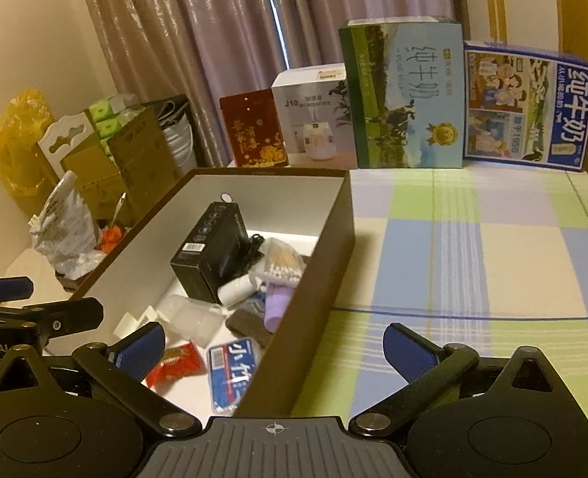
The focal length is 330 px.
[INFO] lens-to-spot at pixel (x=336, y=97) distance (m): 0.54
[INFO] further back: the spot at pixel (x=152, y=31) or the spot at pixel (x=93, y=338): spot at pixel (x=152, y=31)
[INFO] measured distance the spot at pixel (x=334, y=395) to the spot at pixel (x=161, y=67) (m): 1.78
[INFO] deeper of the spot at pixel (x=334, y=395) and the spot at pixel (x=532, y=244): spot at pixel (x=532, y=244)
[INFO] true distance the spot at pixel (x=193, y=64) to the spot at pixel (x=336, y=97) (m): 1.20
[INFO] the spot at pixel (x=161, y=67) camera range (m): 1.52
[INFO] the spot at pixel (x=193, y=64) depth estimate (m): 1.42
